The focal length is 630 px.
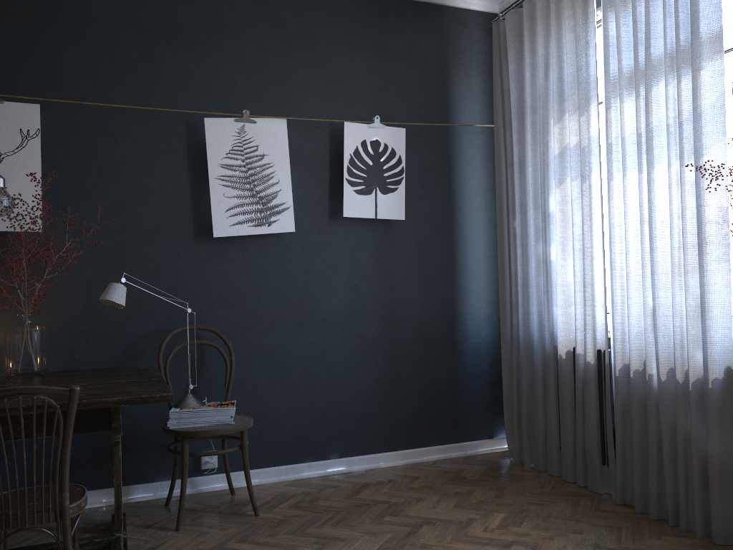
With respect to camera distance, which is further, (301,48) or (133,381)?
(301,48)

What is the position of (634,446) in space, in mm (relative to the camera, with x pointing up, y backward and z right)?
(-757, -2980, 1258)

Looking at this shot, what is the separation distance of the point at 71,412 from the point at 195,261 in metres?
1.67

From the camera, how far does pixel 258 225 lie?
358cm

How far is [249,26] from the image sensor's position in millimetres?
3690

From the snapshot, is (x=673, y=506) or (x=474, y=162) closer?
(x=673, y=506)

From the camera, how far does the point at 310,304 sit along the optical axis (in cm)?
378

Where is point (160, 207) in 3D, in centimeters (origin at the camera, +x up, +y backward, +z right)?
(43, -348, -113)

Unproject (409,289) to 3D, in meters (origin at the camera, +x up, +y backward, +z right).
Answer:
(-0.03, -4.03, 0.27)

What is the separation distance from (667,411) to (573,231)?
3.49 feet

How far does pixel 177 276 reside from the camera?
351cm

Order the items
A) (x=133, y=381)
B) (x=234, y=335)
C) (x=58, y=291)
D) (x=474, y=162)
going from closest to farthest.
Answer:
(x=133, y=381) < (x=58, y=291) < (x=234, y=335) < (x=474, y=162)

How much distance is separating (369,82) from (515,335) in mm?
1820

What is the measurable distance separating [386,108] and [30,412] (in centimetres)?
273

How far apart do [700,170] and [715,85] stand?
1.37 ft

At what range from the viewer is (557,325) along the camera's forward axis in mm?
3534

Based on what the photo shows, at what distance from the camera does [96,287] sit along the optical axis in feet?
11.0

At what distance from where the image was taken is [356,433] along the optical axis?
152 inches

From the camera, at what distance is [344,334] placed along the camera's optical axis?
386 centimetres

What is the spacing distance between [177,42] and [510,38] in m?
1.97

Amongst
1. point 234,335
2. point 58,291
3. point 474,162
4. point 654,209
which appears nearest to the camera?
point 654,209

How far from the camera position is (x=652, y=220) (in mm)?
2853

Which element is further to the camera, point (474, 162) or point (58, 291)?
point (474, 162)
